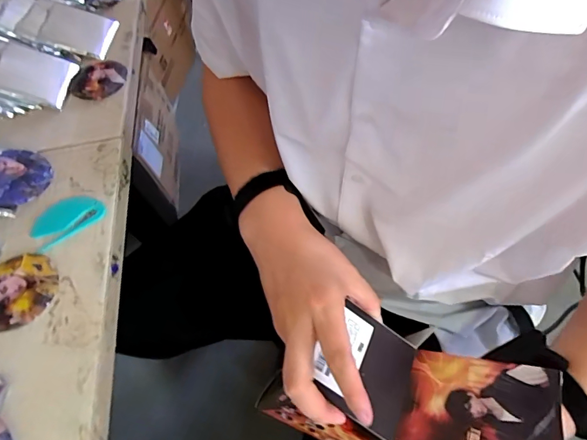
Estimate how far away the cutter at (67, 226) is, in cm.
42.4
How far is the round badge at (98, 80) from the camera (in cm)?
53.7
